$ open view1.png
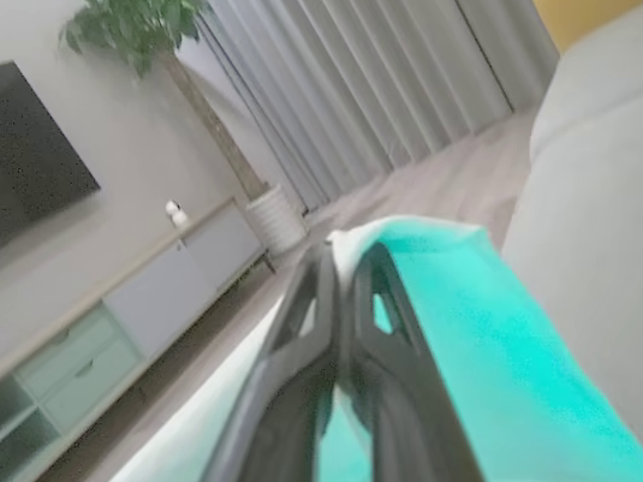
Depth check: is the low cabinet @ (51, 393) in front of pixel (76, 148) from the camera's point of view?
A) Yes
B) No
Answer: A
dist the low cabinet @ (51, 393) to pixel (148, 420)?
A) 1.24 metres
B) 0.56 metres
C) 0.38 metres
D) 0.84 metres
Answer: C
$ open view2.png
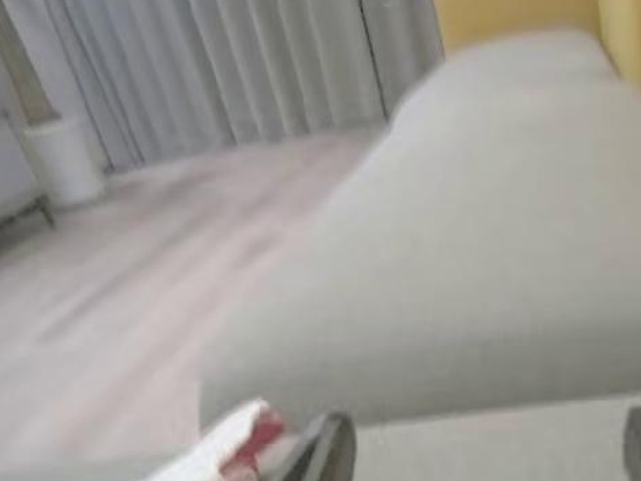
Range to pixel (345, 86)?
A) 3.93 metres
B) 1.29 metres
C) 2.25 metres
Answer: A
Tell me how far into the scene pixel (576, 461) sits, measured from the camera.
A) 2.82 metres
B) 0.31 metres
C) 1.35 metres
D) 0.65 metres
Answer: B
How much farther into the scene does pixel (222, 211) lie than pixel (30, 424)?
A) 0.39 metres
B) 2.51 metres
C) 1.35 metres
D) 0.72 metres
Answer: C
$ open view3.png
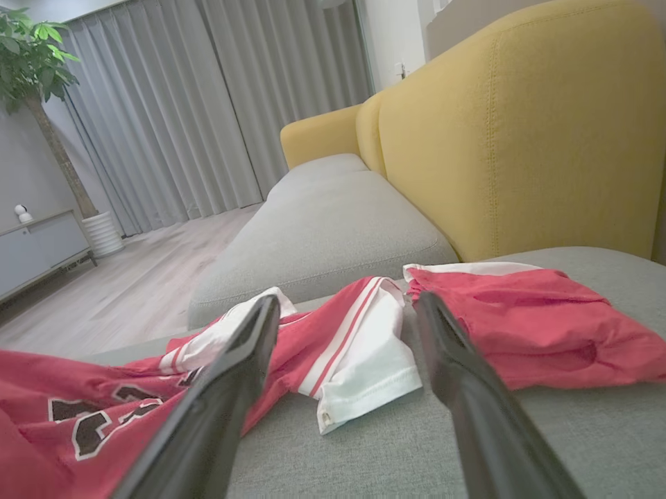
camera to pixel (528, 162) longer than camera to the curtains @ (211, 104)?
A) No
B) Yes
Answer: A
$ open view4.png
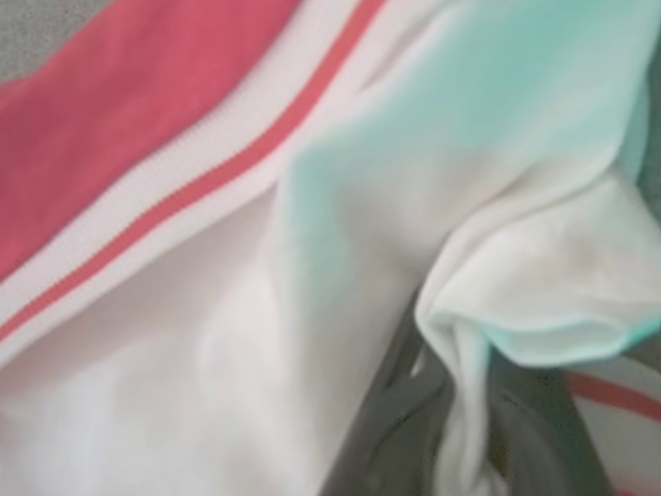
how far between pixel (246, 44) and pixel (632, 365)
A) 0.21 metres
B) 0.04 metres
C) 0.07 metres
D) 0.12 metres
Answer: C
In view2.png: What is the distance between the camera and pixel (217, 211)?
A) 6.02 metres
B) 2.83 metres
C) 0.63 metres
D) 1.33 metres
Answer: B
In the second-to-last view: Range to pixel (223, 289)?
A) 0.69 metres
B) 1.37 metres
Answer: A
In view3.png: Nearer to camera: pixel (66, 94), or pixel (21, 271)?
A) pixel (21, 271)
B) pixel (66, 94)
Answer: A
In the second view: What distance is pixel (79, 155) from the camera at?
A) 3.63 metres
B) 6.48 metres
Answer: A
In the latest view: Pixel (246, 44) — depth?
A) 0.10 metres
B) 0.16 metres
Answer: A
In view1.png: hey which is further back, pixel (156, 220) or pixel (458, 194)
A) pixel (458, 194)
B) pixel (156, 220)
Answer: B
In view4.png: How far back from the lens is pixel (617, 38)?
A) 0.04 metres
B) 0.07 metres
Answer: B
